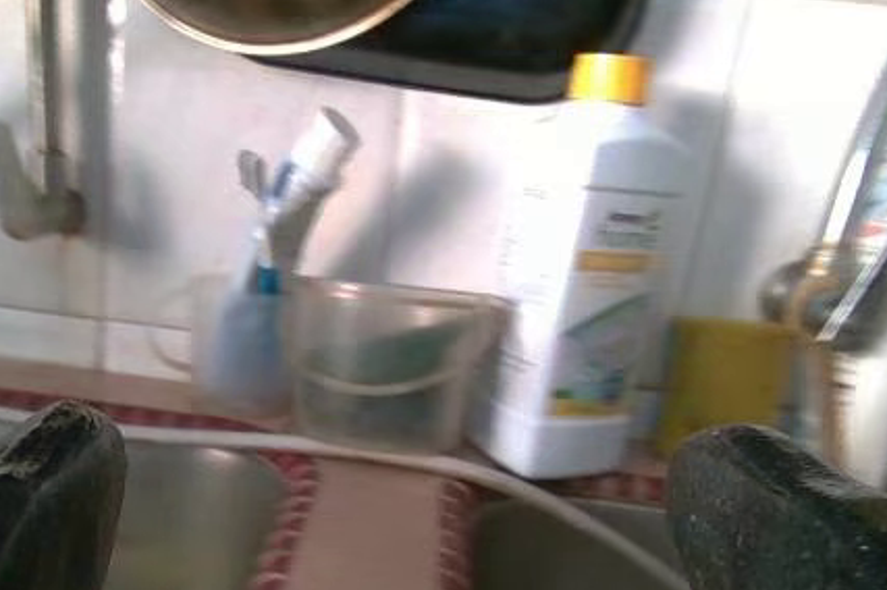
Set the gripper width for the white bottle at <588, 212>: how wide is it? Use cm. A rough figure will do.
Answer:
8
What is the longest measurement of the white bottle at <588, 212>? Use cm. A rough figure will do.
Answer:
23
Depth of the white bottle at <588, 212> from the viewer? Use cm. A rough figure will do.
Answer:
43
